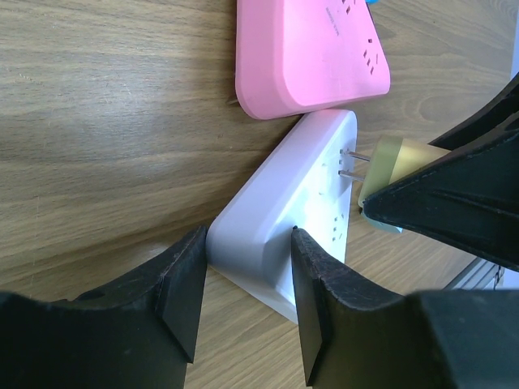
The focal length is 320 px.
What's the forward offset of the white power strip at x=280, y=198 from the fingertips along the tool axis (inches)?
0.5
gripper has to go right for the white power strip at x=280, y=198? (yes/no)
yes
